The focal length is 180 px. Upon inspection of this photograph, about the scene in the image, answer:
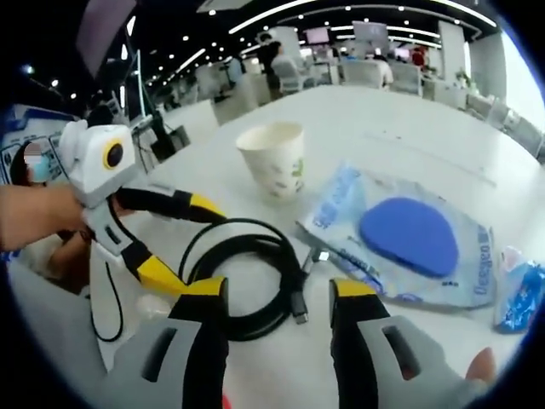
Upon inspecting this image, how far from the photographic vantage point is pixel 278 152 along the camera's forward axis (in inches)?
6.19

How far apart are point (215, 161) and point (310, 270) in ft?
0.968

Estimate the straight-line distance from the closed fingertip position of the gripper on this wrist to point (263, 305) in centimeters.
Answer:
3.7

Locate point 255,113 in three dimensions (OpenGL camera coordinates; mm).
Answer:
(-71, 304, -576)

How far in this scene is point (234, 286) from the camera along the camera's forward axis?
5.83 inches

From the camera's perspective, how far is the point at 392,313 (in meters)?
0.098

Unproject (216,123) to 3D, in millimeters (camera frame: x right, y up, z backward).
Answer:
(-663, 870, -1812)

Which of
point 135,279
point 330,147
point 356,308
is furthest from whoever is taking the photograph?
point 330,147

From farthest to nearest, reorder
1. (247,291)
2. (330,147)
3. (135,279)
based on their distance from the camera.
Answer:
(330,147)
(135,279)
(247,291)

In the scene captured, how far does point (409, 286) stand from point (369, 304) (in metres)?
0.068

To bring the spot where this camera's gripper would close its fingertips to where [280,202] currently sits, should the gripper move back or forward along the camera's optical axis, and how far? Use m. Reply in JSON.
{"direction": "forward", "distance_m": 0.079}

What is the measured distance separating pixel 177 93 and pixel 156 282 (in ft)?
16.975

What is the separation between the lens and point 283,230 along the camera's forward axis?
185 mm

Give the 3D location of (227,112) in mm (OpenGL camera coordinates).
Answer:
(-1082, 1973, -3608)

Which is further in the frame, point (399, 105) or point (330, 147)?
point (399, 105)

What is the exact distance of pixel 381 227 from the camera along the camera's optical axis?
144mm

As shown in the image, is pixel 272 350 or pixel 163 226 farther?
pixel 163 226

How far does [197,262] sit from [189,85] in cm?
518.3

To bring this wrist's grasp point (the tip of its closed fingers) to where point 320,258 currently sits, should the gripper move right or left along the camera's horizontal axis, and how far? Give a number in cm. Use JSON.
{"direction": "right", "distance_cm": 2.5}

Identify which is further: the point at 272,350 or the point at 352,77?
the point at 352,77

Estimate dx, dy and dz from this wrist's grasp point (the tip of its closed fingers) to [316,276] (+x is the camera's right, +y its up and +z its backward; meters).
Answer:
(0.023, -0.008, -0.013)

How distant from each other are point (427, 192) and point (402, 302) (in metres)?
0.127

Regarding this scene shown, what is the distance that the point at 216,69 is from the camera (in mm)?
3540

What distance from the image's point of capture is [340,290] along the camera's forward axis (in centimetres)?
8.9

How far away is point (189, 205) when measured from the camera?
0.572 feet

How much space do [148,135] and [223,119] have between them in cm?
231.7

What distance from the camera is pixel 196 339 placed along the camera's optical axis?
51 mm
